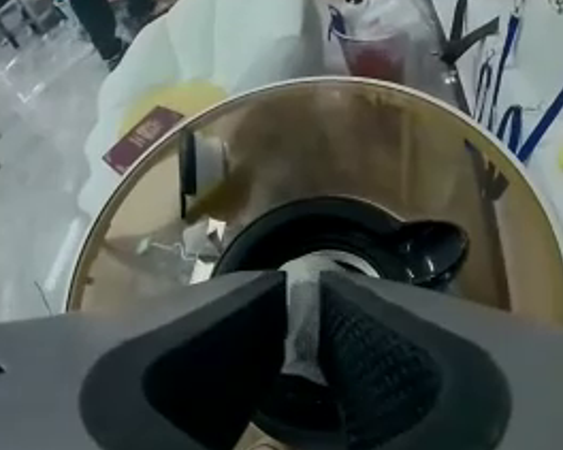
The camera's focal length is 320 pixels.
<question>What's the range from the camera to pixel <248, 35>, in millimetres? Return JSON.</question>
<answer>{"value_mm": 707}</answer>
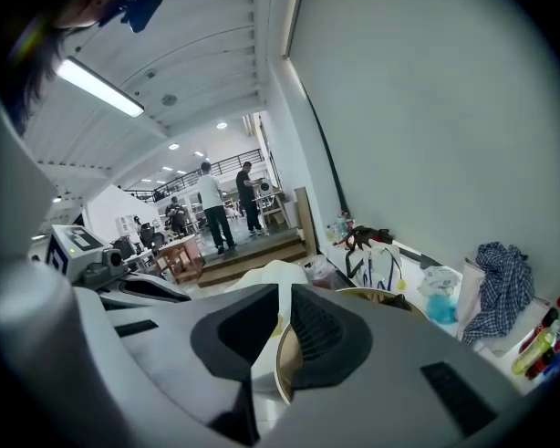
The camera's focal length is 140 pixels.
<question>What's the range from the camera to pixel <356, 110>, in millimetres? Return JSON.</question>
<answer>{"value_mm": 656}</answer>
